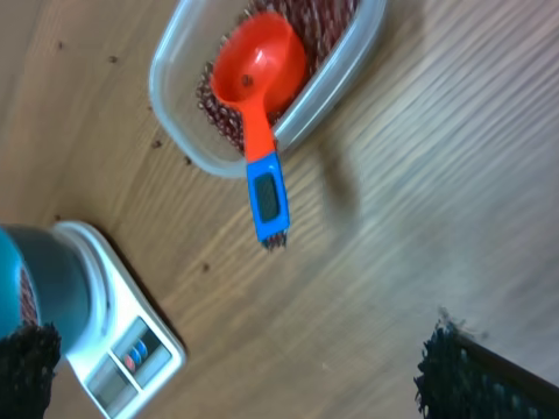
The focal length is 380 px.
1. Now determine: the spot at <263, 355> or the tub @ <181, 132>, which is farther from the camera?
The spot at <263, 355>.
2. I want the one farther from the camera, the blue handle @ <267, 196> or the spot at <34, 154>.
The spot at <34, 154>.
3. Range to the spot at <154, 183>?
36.9 centimetres.
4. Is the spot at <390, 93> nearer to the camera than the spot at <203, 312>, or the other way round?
The spot at <390, 93>.
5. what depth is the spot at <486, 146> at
24.6 centimetres.
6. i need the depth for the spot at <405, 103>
26.4 centimetres.
